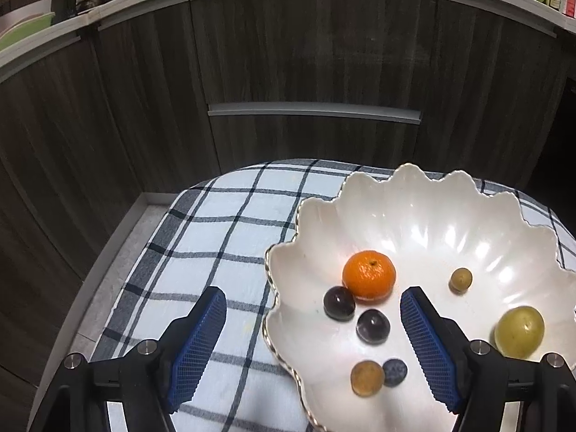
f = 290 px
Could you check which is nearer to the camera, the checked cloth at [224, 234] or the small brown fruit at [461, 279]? The small brown fruit is closer.
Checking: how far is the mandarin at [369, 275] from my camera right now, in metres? The depth is 0.228 metres.
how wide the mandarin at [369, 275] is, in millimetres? About 46 millimetres, judging by the image.
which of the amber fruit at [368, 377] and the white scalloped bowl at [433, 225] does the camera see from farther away The white scalloped bowl is deeper.
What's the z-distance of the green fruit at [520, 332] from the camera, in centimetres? That's 17.0 centimetres.
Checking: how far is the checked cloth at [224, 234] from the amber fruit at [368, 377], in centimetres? They're about 21.3 centimetres apart.
